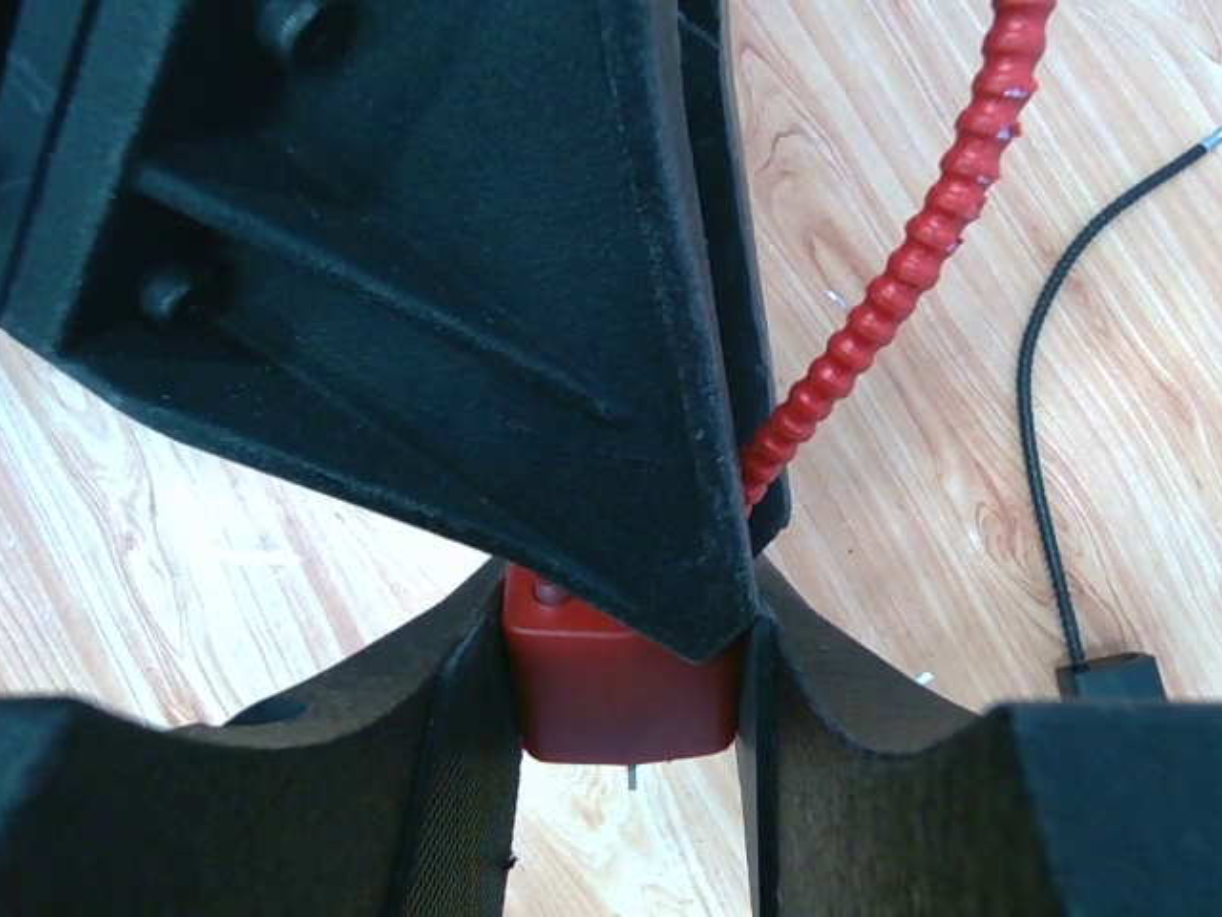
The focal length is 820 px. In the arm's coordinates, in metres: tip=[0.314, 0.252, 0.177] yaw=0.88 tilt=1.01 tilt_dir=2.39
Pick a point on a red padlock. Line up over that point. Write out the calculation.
Red padlock: pixel (625, 705)
Spot straight below the gripper: (637, 561)
Error right in the picture ≈ -0.003 m
Error up in the picture ≈ -0.021 m
Picture right, in the arm's axes = (cos(yaw), sin(yaw)) = (cos(0.88), sin(0.88)) = (0.637, 0.771)
Picture up, in the arm's axes = (-sin(yaw), cos(yaw)) = (-0.771, 0.637)
Move = error right × picture right + error up × picture up = -0.003 × (0.637, 0.771) + (-0.021) × (-0.771, 0.637) = (0.014, -0.016) m
New position = tip + move = (0.314, 0.252) + (0.014, -0.016) = (0.328, 0.236) m
Distance to move = √(0.014² + (-0.016)²) = 0.021 m
Already lined up (within 0.02 m)? 0.021 ≥ 0.02, so no
